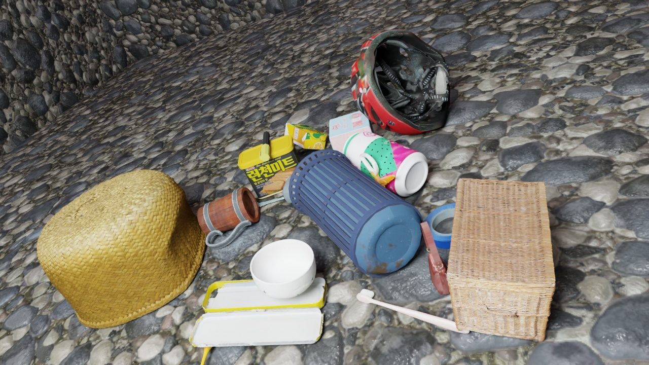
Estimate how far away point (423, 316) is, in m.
0.652
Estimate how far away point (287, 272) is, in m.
0.720
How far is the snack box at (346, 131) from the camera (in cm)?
107.5
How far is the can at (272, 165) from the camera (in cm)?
106.8
